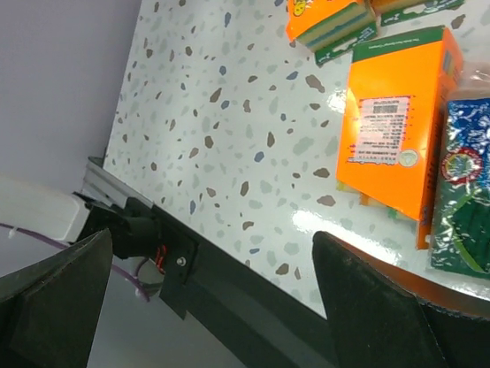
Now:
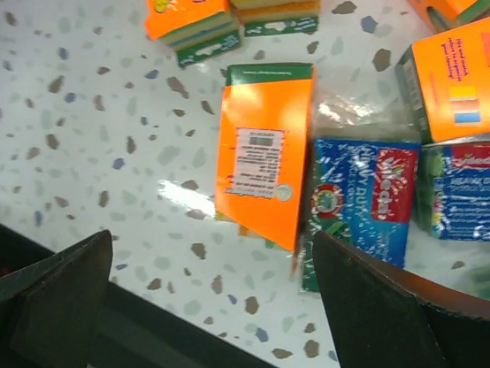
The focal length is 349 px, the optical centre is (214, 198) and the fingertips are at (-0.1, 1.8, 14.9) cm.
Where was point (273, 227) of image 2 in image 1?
[396, 195]
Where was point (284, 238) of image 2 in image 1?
[408, 206]
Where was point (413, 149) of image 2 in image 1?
out of view
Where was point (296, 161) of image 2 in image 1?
[422, 125]
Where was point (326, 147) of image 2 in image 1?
[460, 109]
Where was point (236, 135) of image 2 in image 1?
[360, 107]
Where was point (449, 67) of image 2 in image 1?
out of view
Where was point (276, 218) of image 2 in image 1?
[399, 184]
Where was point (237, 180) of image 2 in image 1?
[359, 149]
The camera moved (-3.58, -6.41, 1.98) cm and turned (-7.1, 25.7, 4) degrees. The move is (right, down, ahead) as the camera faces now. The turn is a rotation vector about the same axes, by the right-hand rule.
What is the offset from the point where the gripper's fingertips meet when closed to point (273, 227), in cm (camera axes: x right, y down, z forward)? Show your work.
Same point in image 1: (396, 195)
Lens distortion: small
Corrected for the turn = (396, 195) rotated by (7.1, -25.7, -4) degrees = (224, 147)
Shift in y = 147 - 227 = -80 px
Pixels from centre = 147 - 198 = -51 px
Depth = (focal length * move down - pixels from centre * move ahead) / shift = (349 * (-6.41) - (-51) * 1.98) / (-80) = (-2237.09 - (-100.98)) / (-80) = -2136.11 / (-80) = 26.7 cm
Right of the camera = (x - centre x) * depth / focal length = (273 - 214) * 26.7 / 349 = 4.5 cm
Down from the camera = (y - centre y) * depth / focal length = (227 - 198) * 26.7 / 349 = 2.2 cm
Offset = (right, down, depth) - fingertips = (4.5, 2.2, 26.7) - (-0.1, 1.8, 14.9) = (4.6, 0.4, 11.8) cm
Is that point where the fingertips would close? no
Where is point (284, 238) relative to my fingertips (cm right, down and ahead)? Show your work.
Same point in image 1: (408, 206)
Lens distortion: small
Corrected for the turn = (408, 206) rotated by (7.1, -25.7, -4) degrees = (234, 157)
Shift in y = 157 - 238 = -81 px
Pixels from centre = 157 - 198 = -41 px
Depth = (focal length * move down - pixels from centre * move ahead) / shift = (349 * (-6.41) - (-41) * 1.98) / (-81) = (-2237.09 - (-81.18)) / (-81) = -2155.91 / (-81) = 26.6 cm
Right of the camera = (x - centre x) * depth / focal length = (284 - 214) * 26.6 / 349 = 5.3 cm
Down from the camera = (y - centre y) * depth / focal length = (238 - 198) * 26.6 / 349 = 3.0 cm
Offset = (right, down, depth) - fingertips = (5.3, 3.0, 26.6) - (-0.1, 1.8, 14.9) = (5.4, 1.2, 11.7) cm
Is that point where the fingertips would close? no
